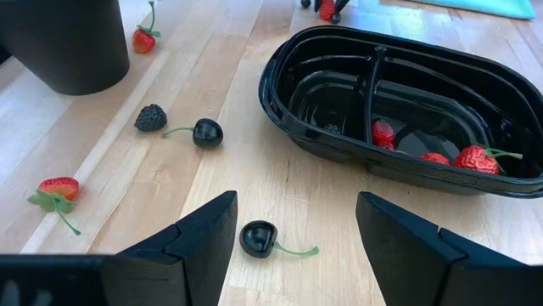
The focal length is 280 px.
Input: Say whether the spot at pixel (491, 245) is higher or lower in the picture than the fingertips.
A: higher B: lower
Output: B
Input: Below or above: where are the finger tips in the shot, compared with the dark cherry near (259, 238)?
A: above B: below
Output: A
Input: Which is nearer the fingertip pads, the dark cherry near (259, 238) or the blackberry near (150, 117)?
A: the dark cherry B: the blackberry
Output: A
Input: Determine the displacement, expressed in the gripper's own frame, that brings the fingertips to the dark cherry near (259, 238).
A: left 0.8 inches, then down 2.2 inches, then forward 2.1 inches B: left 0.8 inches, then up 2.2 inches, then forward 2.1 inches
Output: A
